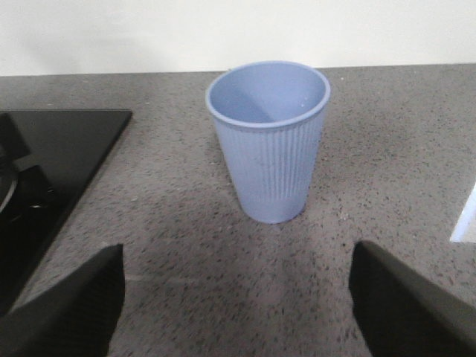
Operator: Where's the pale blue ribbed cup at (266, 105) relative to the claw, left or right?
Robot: right
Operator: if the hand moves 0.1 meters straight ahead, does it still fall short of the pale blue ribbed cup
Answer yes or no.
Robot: yes
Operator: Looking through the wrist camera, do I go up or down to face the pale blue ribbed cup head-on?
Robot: up
